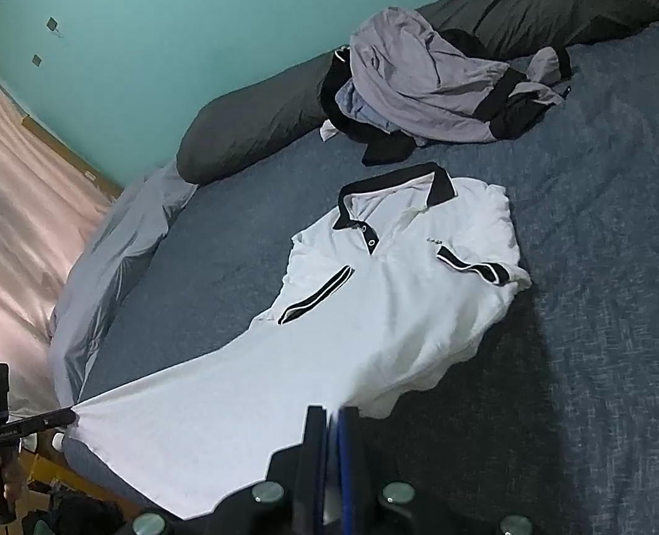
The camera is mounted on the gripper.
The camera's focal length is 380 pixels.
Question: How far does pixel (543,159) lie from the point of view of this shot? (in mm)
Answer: 598 millimeters

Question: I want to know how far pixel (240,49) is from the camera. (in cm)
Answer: 135.4 centimeters

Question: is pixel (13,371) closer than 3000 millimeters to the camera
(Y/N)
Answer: Y

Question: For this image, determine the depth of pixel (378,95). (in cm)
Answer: 86.8 centimeters

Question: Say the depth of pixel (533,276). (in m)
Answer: 0.471 meters

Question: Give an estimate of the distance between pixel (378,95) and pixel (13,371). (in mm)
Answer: 1970 millimeters

